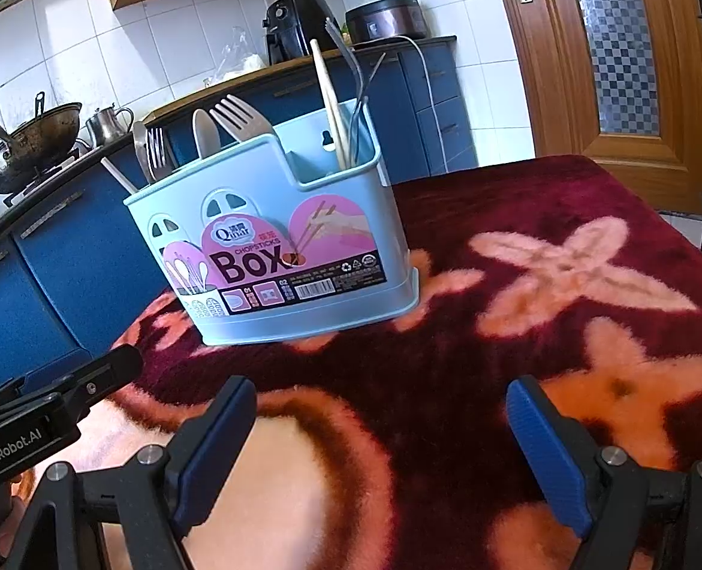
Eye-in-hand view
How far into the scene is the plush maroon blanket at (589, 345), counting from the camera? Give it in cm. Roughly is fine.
16
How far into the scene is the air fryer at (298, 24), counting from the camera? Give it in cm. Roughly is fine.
99
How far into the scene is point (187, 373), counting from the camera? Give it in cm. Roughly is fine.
26
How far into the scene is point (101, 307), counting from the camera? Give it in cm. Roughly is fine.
62
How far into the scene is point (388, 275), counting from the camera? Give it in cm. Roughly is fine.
24
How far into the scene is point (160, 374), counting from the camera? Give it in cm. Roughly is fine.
27
